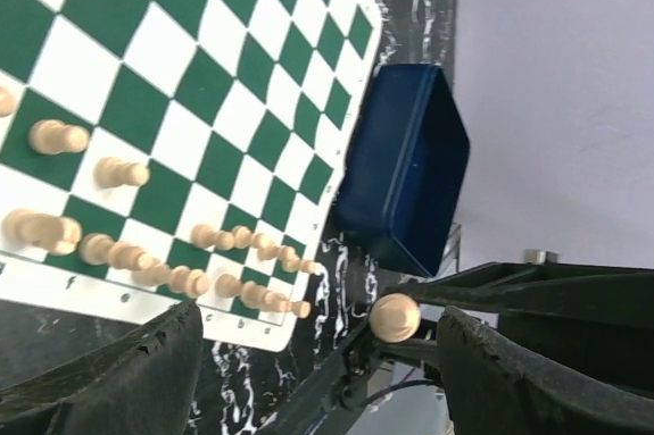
How far the fingers are from the pawn at column 58, row 139?
=> ~14.7 centimeters.
How far the fingers are from the board at column 205, row 68?
=> ~21.2 centimeters.
